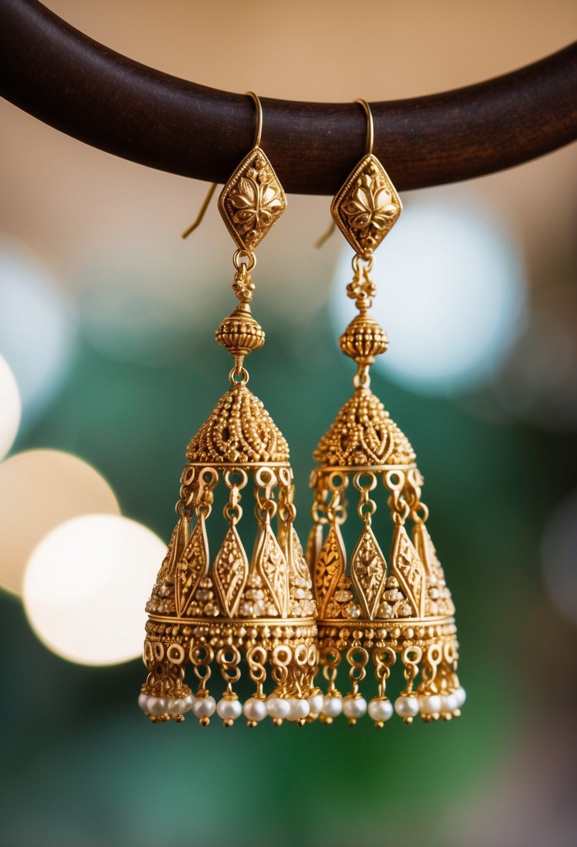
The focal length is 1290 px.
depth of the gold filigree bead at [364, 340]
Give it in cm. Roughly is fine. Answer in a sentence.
The range from the camera to the gold filigree bead at [364, 340] is 17 cm.

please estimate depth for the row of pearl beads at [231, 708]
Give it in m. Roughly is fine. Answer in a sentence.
The camera sees the row of pearl beads at [231, 708] at a depth of 0.15 m.

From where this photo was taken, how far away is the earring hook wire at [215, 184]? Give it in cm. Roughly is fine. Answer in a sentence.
From the lens, the earring hook wire at [215, 184] is about 17 cm away.

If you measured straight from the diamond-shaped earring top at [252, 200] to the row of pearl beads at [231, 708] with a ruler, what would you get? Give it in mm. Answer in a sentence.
The 3D distance between the diamond-shaped earring top at [252, 200] and the row of pearl beads at [231, 708] comes to 61 mm.

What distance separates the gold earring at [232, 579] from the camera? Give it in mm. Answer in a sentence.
From where the picture was taken, the gold earring at [232, 579] is about 154 mm away.

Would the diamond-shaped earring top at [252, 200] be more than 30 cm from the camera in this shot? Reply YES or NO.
NO

